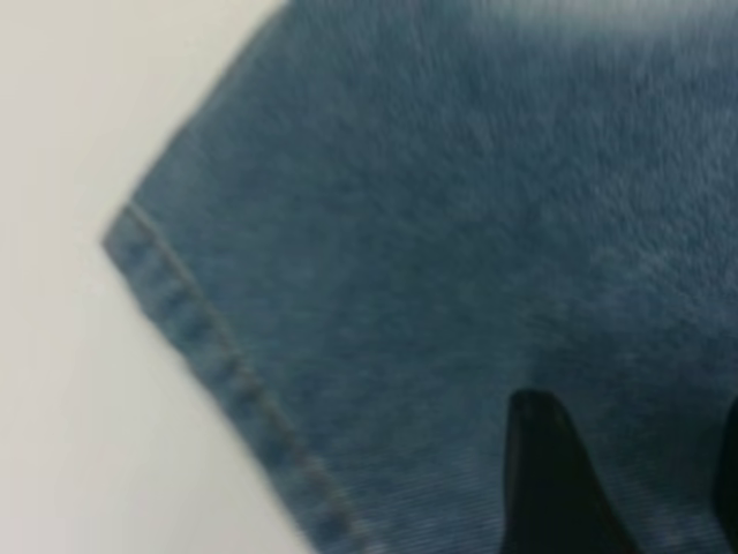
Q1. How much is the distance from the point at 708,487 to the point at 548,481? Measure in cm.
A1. 5.4 cm.

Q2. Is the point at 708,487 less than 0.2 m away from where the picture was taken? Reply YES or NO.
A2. YES.

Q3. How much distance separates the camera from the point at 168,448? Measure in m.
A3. 0.187 m.

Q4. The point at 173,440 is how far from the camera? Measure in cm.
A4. 18.7 cm.

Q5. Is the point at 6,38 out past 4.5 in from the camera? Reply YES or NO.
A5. YES.

